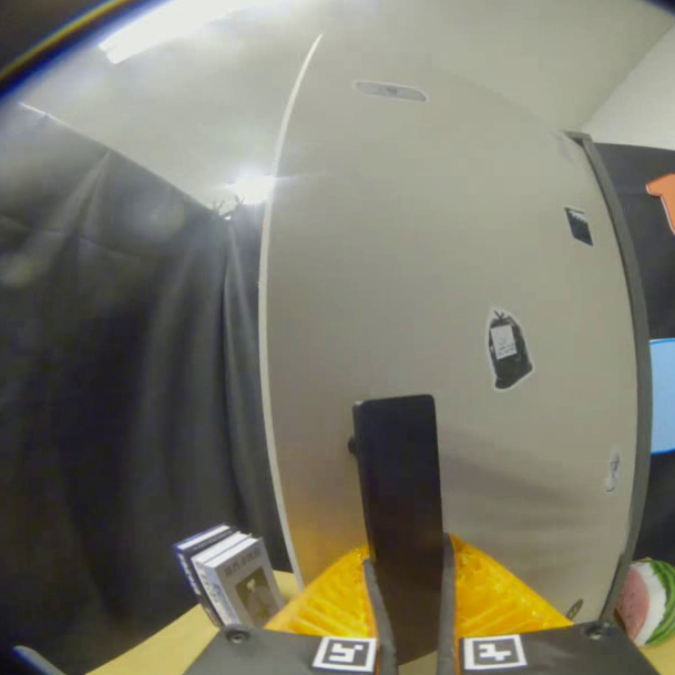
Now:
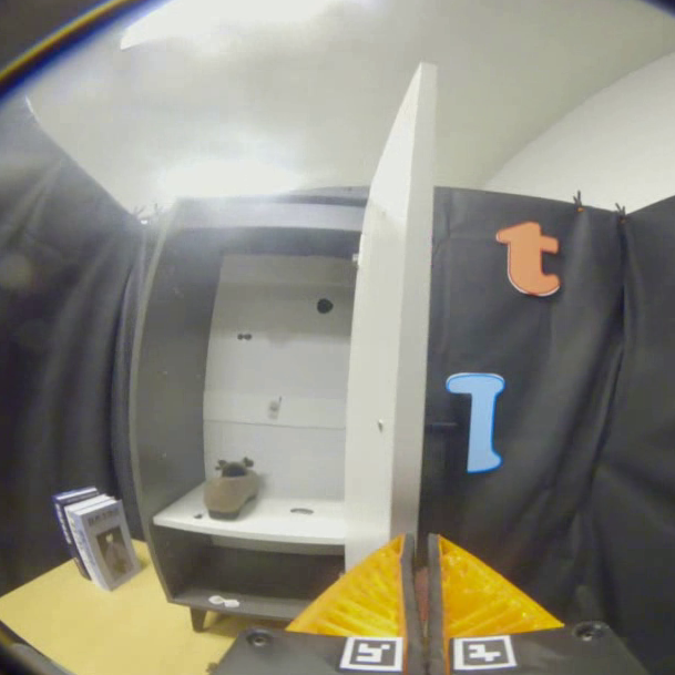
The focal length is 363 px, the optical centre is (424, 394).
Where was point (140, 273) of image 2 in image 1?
[238, 271]
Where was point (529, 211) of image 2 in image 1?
[663, 162]
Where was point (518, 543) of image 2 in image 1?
out of view
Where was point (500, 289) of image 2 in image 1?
[668, 245]
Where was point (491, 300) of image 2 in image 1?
[663, 257]
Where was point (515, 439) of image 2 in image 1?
out of view
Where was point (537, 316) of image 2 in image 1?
out of view
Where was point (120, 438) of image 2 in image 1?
[246, 455]
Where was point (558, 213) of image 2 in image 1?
out of view
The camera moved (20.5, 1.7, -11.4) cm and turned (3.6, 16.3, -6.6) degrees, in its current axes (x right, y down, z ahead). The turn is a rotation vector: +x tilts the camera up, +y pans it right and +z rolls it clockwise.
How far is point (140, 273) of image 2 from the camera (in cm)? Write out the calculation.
In image 1: (238, 271)
Lens distortion: too large to triangulate
Depth ≈ 91.9 cm
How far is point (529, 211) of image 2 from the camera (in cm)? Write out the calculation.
In image 1: (663, 162)
Lens distortion: too large to triangulate
Depth ≈ 91.7 cm
